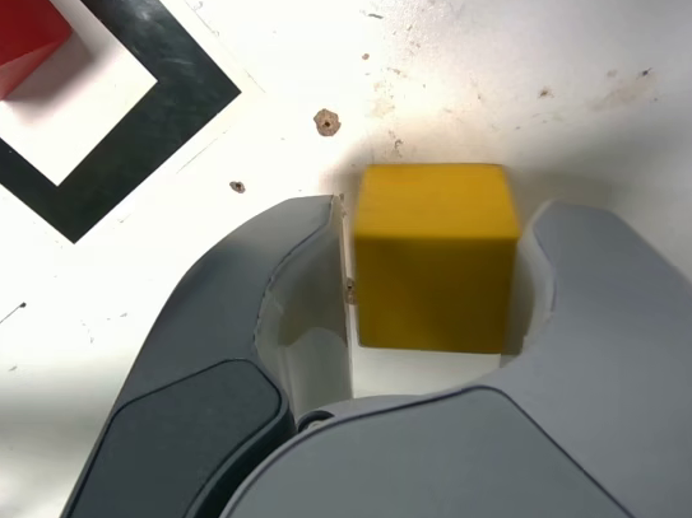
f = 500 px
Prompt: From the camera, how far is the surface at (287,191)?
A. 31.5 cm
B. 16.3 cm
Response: B

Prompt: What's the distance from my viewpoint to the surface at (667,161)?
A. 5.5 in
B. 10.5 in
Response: A

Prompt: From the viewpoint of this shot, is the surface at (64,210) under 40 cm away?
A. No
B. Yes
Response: B

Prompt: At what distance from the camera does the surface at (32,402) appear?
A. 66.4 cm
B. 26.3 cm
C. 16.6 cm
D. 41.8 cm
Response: B

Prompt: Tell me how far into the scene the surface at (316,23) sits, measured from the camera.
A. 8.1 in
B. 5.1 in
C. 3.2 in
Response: B

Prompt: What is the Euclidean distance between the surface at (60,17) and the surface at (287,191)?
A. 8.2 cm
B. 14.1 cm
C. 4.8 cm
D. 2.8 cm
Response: A

